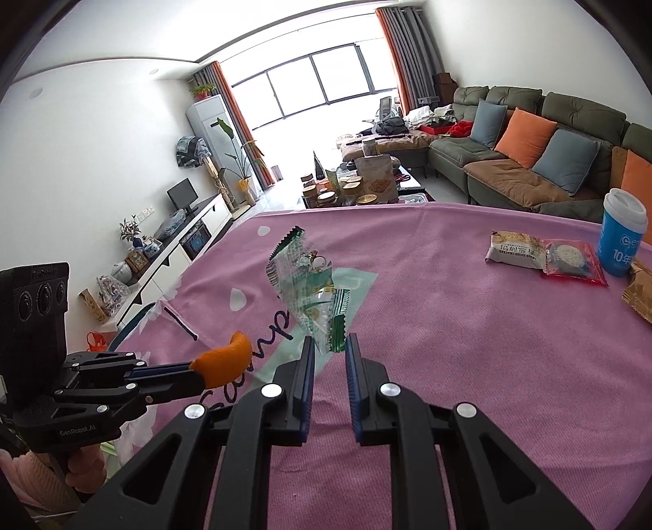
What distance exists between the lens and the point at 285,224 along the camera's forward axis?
1.270ft

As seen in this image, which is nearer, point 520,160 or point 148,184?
point 520,160

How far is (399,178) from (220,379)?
51.87 inches

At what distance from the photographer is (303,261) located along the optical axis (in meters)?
0.133

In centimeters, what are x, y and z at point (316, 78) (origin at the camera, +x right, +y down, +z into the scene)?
(-23.2, -385.8, 357.0)

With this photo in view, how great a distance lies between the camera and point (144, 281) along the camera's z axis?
1.503 meters

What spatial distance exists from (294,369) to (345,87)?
519.9 cm

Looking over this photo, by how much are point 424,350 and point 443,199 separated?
75.28 inches

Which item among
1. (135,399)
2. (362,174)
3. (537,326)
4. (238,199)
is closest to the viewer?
(135,399)

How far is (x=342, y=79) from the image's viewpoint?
357.5cm

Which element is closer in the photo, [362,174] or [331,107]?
[362,174]

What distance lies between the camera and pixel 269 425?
0.222ft

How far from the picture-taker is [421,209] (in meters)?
0.287

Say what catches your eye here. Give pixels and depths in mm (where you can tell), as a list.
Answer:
- green sofa [582,117]
- clear green-printed snack wrapper [310,281]
- red-edged packet [573,261]
- blue paper cup [622,237]
- white cracker packet [516,249]: 182 mm
- brown wrapper [640,294]

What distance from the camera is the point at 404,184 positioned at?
45.69 inches

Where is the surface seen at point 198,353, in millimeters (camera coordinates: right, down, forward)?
(-133, 72, 223)

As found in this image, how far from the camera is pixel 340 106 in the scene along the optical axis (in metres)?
3.907

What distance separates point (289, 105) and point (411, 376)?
5242mm
